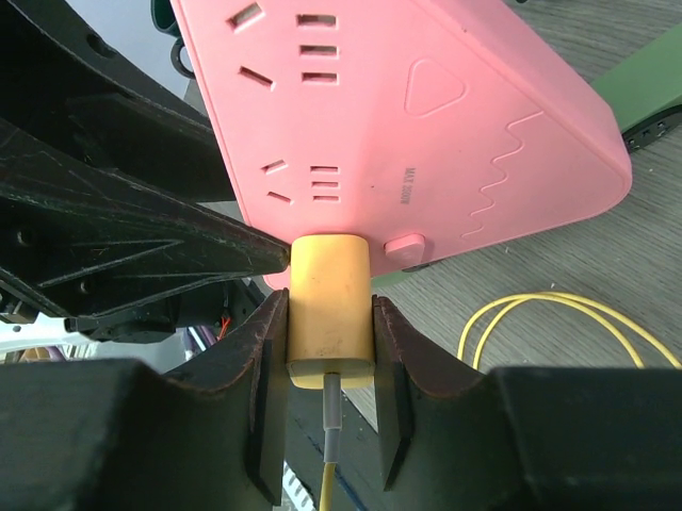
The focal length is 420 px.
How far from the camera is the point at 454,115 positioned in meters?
0.100

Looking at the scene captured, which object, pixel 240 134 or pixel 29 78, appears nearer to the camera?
pixel 240 134

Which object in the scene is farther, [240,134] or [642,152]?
[642,152]

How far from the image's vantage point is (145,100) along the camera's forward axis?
138 millimetres

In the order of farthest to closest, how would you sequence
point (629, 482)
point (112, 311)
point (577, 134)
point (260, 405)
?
point (112, 311), point (577, 134), point (260, 405), point (629, 482)

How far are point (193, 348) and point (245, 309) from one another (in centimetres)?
12.6

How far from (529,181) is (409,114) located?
0.140 ft

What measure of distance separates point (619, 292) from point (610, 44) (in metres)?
0.138

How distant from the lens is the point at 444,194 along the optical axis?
124 mm

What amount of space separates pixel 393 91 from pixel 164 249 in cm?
9.1

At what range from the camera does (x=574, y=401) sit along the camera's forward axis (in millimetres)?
32

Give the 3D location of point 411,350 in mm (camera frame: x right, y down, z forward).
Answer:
(15, 21, 92)

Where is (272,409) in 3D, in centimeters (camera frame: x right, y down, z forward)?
(-1.4, 3.0, 8.2)

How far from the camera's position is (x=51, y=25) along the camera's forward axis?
0.402 ft

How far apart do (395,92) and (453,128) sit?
18 millimetres

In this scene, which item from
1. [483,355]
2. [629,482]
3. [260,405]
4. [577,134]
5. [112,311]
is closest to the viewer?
[629,482]

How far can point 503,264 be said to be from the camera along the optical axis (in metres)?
0.265

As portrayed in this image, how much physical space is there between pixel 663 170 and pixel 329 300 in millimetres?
197

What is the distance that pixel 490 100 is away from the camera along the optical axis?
96 millimetres

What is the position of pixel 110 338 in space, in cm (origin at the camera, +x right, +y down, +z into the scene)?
(-19.5, 7.0, 34.8)

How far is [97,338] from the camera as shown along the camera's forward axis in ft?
1.132

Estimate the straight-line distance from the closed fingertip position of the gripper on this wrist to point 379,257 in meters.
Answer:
0.024

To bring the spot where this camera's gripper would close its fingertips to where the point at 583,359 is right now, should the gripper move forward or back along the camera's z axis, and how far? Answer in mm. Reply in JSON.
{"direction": "forward", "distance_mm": 84}

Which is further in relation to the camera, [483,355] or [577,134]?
[483,355]

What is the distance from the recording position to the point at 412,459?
6.0 cm

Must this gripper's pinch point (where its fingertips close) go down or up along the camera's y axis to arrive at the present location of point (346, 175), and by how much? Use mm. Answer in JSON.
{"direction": "up", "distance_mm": 41}

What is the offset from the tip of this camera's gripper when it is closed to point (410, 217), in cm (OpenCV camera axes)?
(2.5, -3.0, -1.6)
